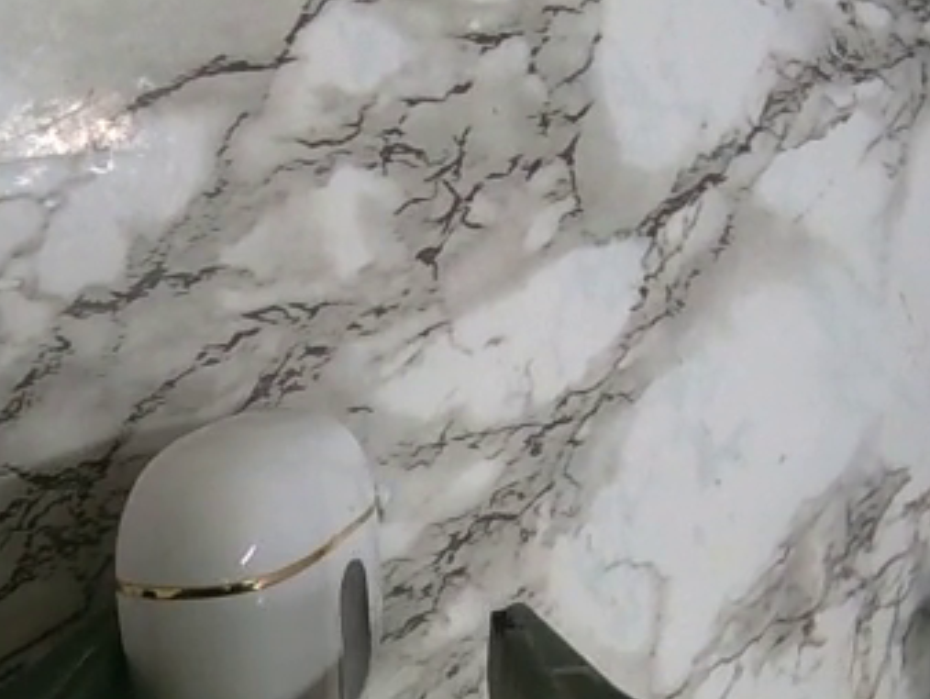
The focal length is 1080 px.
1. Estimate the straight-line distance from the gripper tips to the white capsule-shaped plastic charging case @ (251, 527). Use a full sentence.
Distance from the claw tips to the white capsule-shaped plastic charging case @ (251, 527) is estimated at 30 mm.
